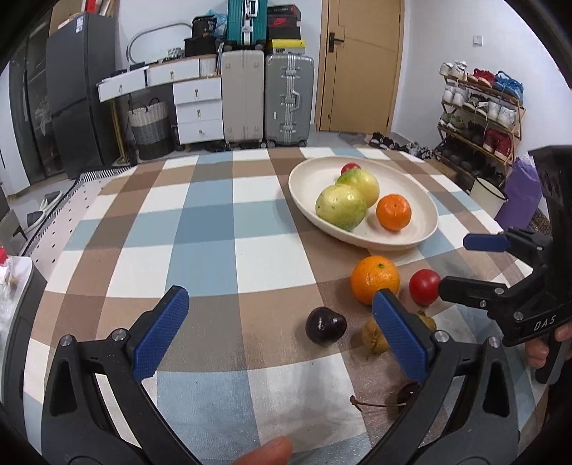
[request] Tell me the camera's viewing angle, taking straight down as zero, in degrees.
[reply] 48°
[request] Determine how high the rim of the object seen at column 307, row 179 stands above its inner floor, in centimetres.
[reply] 2.5 cm
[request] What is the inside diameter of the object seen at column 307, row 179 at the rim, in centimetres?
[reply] 19.1 cm
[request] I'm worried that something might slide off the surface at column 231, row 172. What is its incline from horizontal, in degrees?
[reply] 0°
